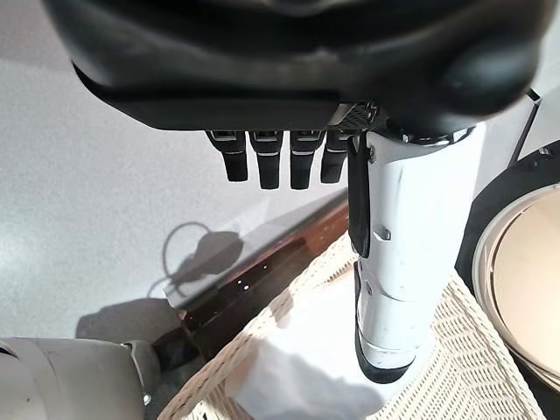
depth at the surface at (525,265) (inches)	16.0
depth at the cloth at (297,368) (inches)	9.0
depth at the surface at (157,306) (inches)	21.1
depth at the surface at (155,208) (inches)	23.0
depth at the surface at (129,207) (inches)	22.4
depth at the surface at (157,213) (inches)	23.0
